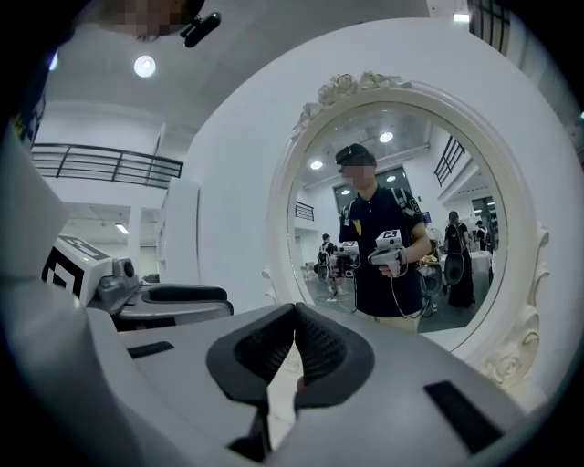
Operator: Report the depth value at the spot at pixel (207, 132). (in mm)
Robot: Its depth is about 1240 mm.
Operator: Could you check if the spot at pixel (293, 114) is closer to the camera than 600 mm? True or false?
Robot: True.
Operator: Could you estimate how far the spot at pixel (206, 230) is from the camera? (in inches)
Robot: I'd estimate 33.2 in.
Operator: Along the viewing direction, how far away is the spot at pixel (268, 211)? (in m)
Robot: It's 0.356 m away.
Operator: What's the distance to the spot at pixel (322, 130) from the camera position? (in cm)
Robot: Roughly 29.5 cm from the viewpoint.
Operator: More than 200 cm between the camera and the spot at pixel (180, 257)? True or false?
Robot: False.
